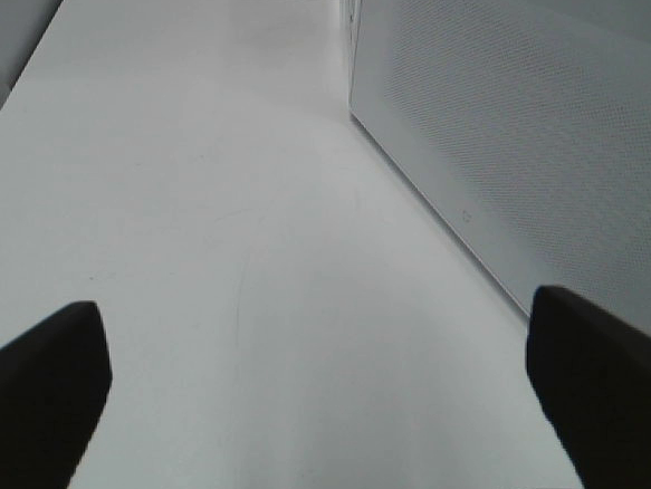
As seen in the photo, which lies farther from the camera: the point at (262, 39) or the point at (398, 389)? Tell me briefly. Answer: The point at (262, 39) is farther.
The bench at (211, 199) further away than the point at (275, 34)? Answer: nope
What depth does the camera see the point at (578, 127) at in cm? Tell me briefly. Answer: I'd estimate 30.7 centimeters.
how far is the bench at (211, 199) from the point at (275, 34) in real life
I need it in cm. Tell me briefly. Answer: The distance is about 25.8 centimeters.
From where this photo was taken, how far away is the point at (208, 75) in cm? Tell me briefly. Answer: I'd say 57.7 centimeters.
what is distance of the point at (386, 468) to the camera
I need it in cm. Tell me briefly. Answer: The camera is 35.2 centimeters from the point at (386, 468).
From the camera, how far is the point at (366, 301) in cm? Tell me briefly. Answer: The point at (366, 301) sits about 42.2 centimeters away.
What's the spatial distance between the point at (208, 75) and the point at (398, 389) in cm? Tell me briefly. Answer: Estimated: 38.1 centimeters.
